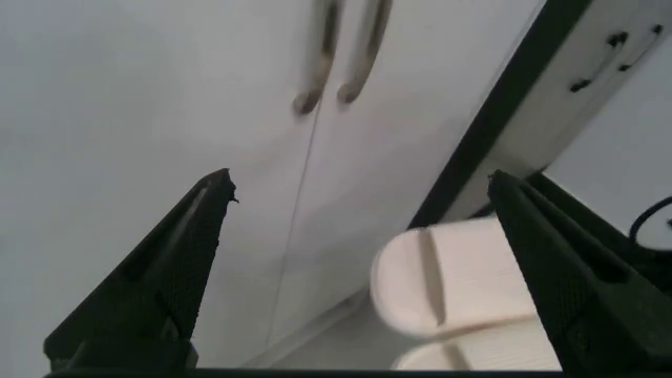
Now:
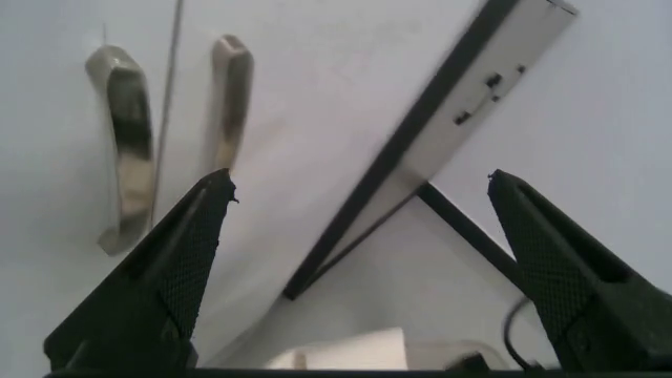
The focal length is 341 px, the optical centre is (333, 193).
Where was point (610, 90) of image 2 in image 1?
out of view
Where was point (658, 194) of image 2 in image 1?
out of view
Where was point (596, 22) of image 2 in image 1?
out of view
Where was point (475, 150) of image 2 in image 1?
[599, 130]
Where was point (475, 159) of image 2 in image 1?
[600, 140]
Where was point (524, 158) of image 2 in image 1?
[666, 133]
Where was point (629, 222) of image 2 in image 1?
out of view
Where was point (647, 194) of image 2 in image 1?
out of view
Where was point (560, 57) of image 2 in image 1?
out of view
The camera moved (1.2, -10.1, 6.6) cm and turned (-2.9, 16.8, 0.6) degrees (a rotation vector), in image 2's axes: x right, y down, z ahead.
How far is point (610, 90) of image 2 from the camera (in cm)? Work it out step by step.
In image 1: out of view, so can't triangulate
Estimated depth ≈ 79.1 cm
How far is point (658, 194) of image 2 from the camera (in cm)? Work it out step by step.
In image 1: out of view, so can't triangulate
Estimated depth ≈ 82.1 cm
